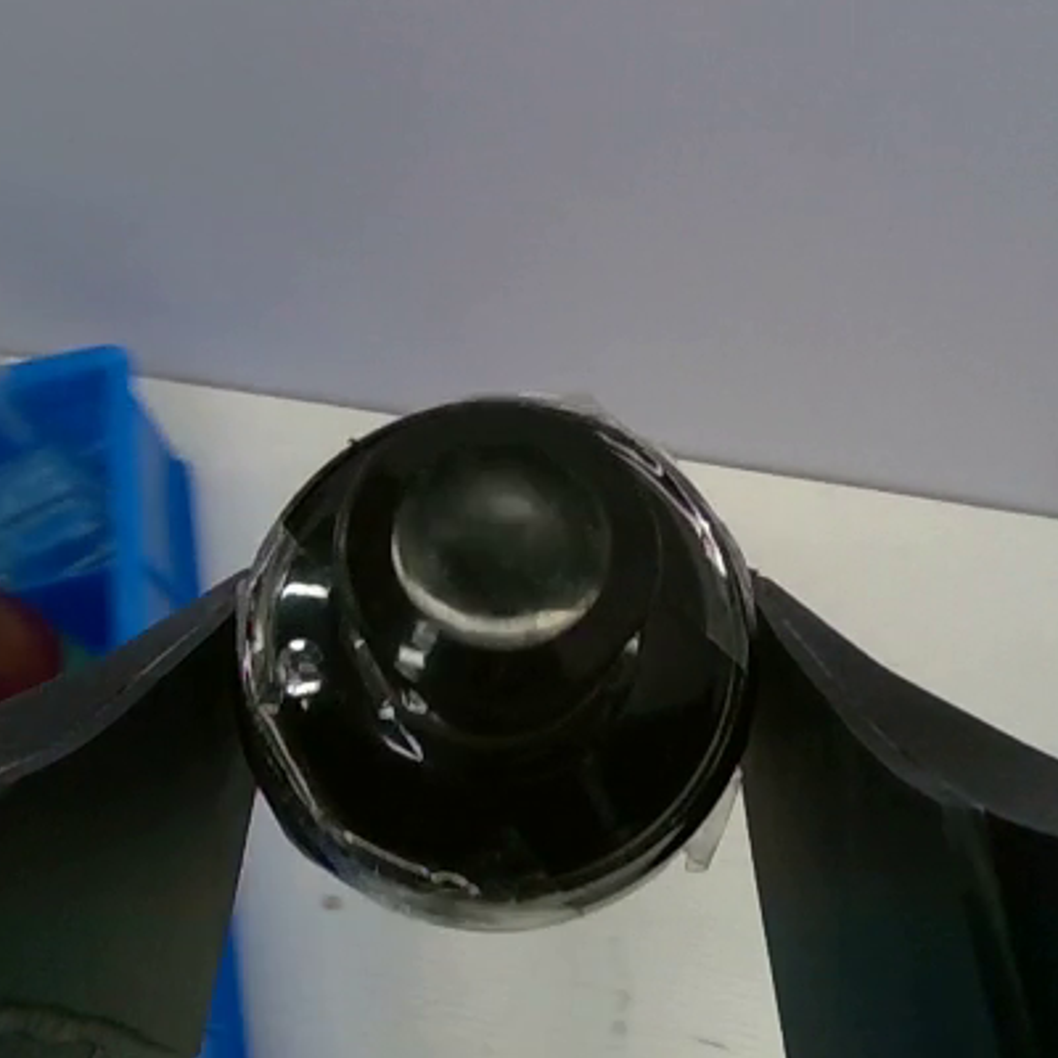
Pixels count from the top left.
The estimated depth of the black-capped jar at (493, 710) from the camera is 10.9 cm.
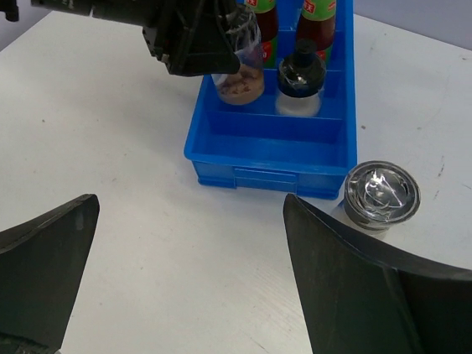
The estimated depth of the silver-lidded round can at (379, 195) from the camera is 29.0 cm.
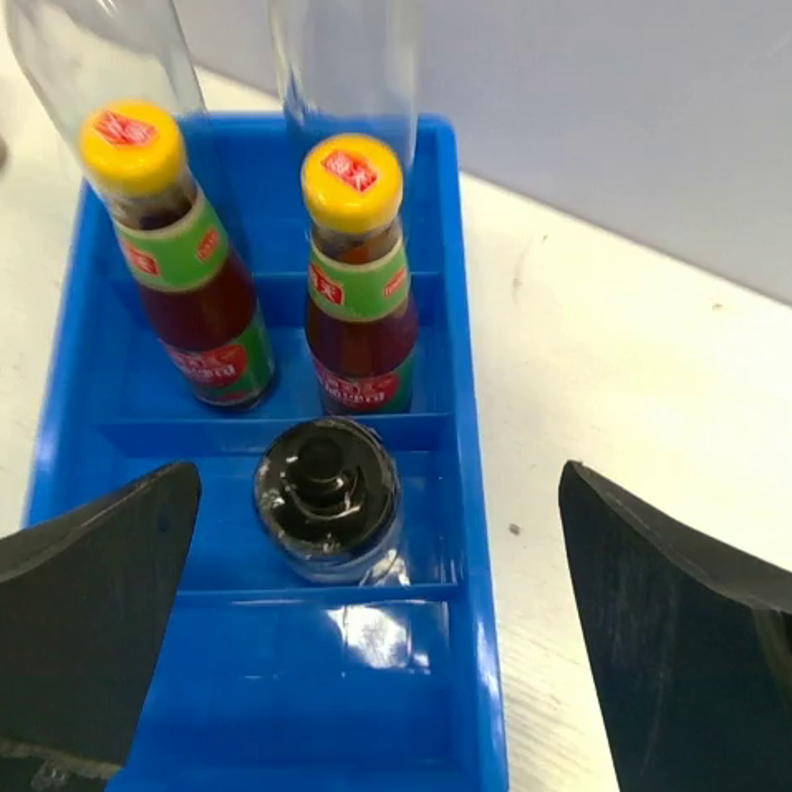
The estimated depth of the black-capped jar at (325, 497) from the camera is 23.8 cm.
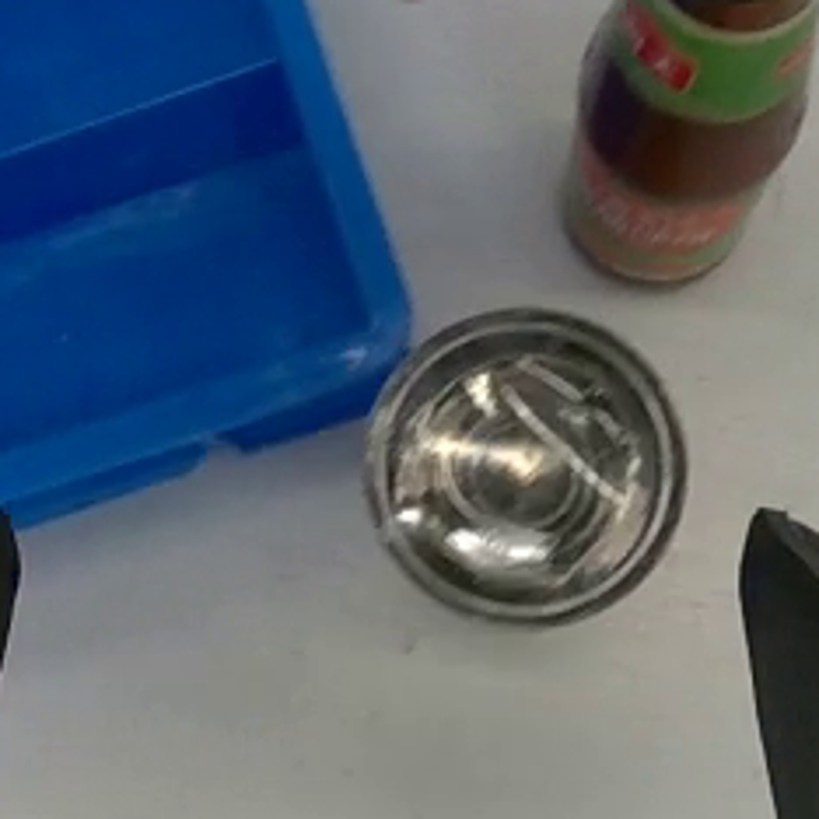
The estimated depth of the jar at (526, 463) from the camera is 26.6 cm.
